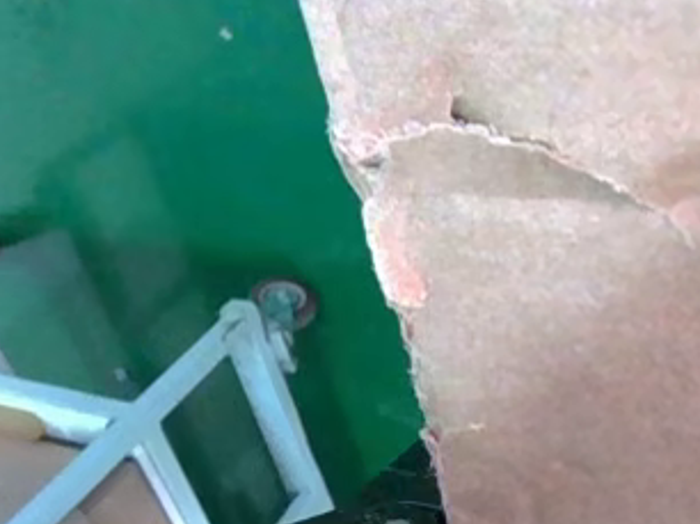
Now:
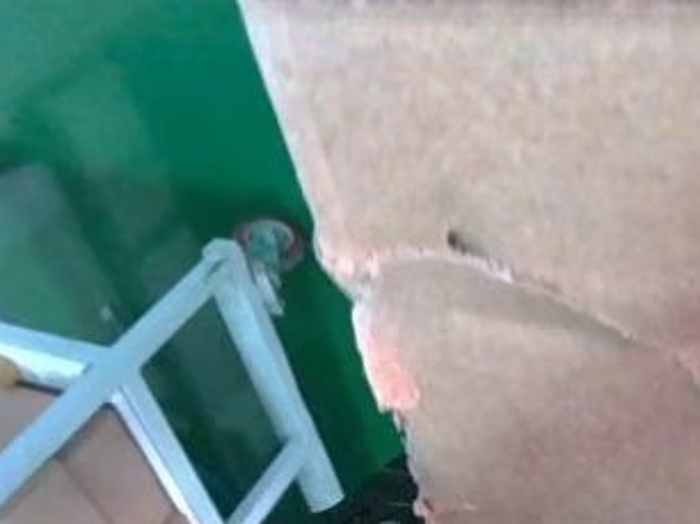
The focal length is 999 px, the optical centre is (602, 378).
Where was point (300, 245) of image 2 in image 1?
[312, 306]
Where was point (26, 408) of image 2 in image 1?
[50, 462]
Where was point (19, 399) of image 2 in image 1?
[43, 453]
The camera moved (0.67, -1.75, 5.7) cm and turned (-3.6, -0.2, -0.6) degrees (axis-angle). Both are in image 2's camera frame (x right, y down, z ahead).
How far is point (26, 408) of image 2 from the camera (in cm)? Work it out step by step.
Same point in image 1: (50, 462)
Lens distortion: small
Without the rotation = (50, 462) rotated by (3.6, 0.2, 0.6) degrees = (56, 393)
Shift in x = 56 - 26 = 30 px
Pixels from centre = 56 - 602 = -546 px
Depth = (focal length * move right - pixels from centre * move ahead) / shift = (999 * 0.67 - (-546) * 5.7) / 30 = (669.33 - (-3112.2)) / 30 = 3781.53 / 30 = 126.1 cm
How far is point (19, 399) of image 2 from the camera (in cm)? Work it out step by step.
Same point in image 1: (43, 453)
Lens distortion: small
Without the rotation = (43, 453) rotated by (3.6, 0.2, 0.6) degrees = (49, 384)
Shift in x = 49 - 19 = 30 px
Pixels from centre = 49 - 602 = -553 px
Depth = (focal length * move right - pixels from centre * move ahead) / shift = (999 * 0.67 - (-553) * 5.7) / 30 = (669.33 - (-3152.1)) / 30 = 3821.43 / 30 = 127.4 cm
